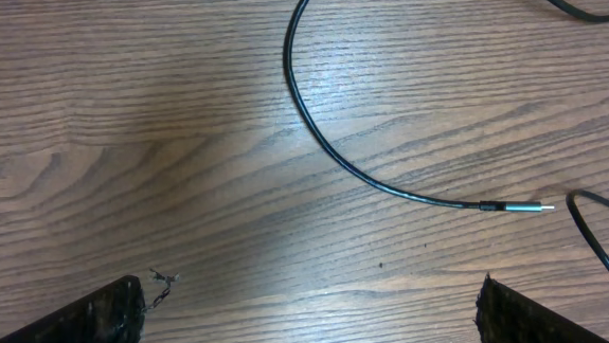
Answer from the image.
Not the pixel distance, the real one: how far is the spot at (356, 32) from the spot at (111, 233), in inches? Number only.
8.3
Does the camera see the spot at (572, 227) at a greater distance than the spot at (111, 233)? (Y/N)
Y
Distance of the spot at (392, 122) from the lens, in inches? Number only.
9.4
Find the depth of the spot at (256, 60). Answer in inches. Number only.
8.8
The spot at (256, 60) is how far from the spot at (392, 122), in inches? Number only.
4.0
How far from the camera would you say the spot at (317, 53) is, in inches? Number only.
8.9
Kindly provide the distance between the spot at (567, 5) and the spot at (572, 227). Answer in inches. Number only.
6.6
